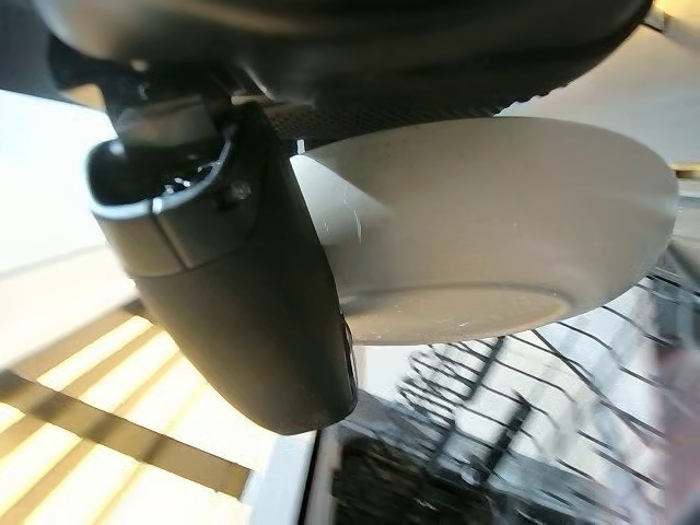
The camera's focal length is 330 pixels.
Check whether the distance from the camera to point (499, 268) is below 10 centimetres.
Answer:
yes
When you look at this picture and think about how far things are from the camera, which would you say is nearer, point (473, 96) or point (154, 19)?
Answer:
point (154, 19)
Say the depth of point (339, 311). I need it in cm. A rough figure will do.
Answer:
8 centimetres
Range to point (60, 62) in cm? A rough figure will do.
Answer:
3 centimetres
distance camera point (305, 197)
I need it in cm. A rough figure will do.
Answer:
8 centimetres
Point (473, 96) to point (499, 268), how far in cm? A rough figure will do.
Answer:
4 centimetres
How much distance separates the camera from point (278, 337) in cm? A rough figure will do.
Answer:
6 centimetres
